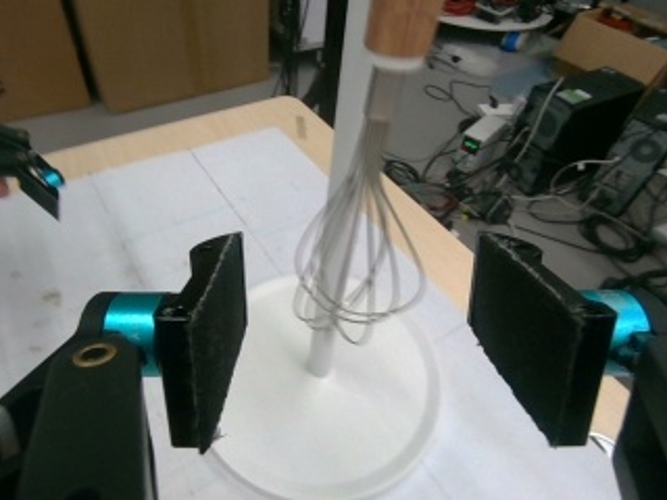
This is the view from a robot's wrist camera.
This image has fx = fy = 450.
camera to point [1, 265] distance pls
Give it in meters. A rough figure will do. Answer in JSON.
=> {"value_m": 0.43}
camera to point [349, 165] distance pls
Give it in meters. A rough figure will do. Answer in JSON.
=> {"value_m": 0.22}
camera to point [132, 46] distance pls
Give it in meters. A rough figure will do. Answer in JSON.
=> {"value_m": 1.64}
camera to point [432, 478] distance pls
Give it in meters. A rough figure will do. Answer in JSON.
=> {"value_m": 0.34}
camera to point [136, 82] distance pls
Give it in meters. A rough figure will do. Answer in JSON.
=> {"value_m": 1.73}
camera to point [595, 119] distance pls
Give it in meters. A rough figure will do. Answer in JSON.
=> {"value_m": 1.51}
